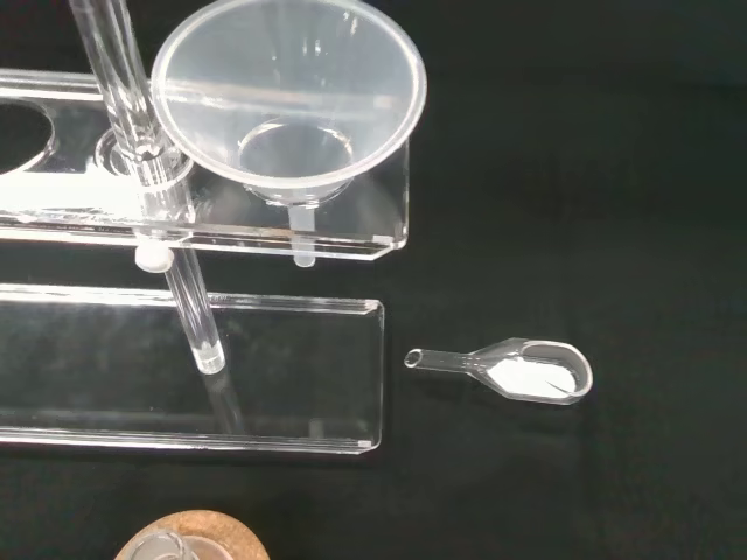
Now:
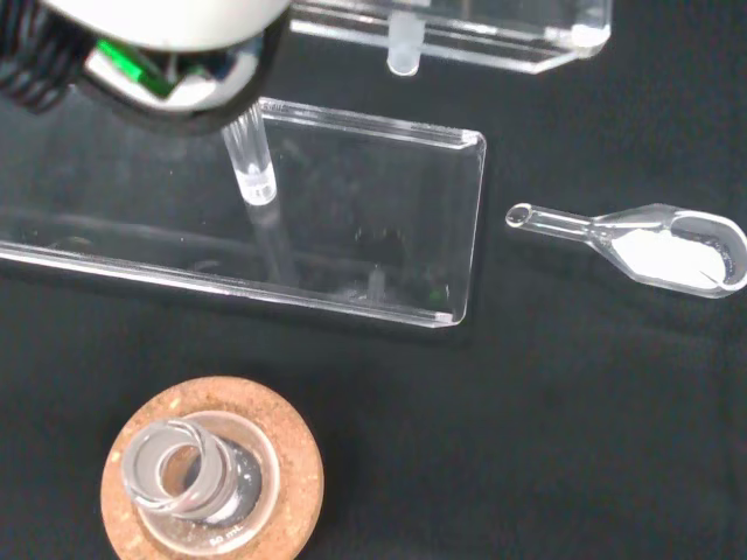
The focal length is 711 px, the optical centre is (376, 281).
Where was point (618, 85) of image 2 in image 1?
[477, 256]
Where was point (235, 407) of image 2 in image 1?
[202, 533]
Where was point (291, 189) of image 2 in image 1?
[236, 359]
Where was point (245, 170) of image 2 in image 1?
[199, 347]
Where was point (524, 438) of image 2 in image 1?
[438, 533]
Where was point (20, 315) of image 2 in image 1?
[22, 485]
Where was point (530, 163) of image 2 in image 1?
[419, 319]
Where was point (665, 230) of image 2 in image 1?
[519, 356]
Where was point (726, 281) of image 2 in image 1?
[576, 390]
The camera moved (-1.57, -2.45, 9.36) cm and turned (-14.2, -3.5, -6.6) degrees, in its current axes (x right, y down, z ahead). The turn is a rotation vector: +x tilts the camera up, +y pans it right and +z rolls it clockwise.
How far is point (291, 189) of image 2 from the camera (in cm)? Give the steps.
In image 1: (236, 359)
Lens distortion: small
Corrected for the turn = (236, 359) rotated by (14.2, 3.5, 6.6) degrees = (282, 168)
Shift in y = 168 − 189 = -21 px
Pixels from centre = 168 − 281 = -113 px
Depth = (focal length × move down − pixels from centre × move ahead) / shift = (711 × (-2.45) − (-113) × 9.36) / (-21) = (-1741.95 − (-1057.68)) / (-21) = -684.27 / (-21) = 32.6 cm
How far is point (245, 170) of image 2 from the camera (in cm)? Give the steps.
In image 1: (199, 347)
Lens distortion: small
Corrected for the turn = (199, 347) rotated by (14.2, 3.5, 6.6) degrees = (247, 152)
Shift in y = 152 − 170 = -18 px
Pixels from centre = 152 − 281 = -129 px
Depth = (focal length × move down − pixels from centre × move ahead) / shift = (711 × (-2.45) − (-129) × 9.36) / (-18) = (-1741.95 − (-1207.44)) / (-18) = -534.51 / (-18) = 29.7 cm
